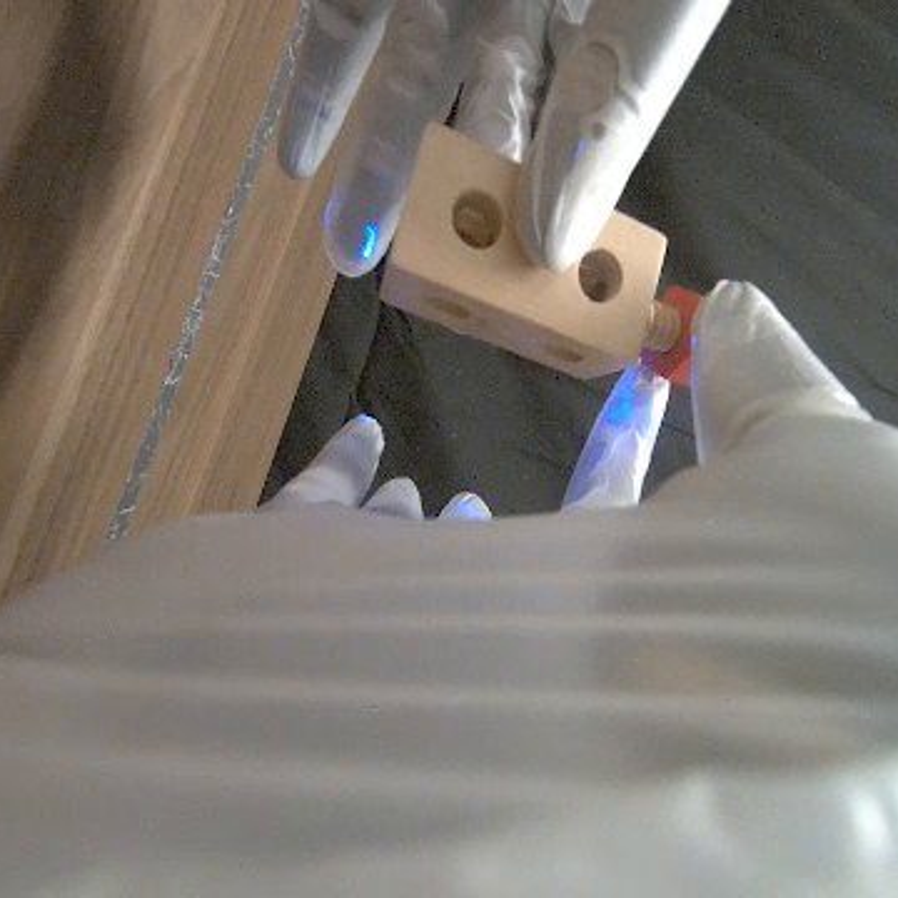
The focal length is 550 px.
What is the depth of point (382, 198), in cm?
17.6
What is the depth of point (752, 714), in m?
0.054
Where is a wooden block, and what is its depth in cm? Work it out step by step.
Pixel: (522, 258)
Opposite edges: (405, 212), (648, 309)
Apparent size = sqrt((648 - 405)**2 + (309 - 212)**2) = 262 px
Actual size ~ 5.6 cm
Distance = focal length * actual size / apparent size = 550 * 5.6 / 262 = 11.8 cm
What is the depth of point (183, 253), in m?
0.261
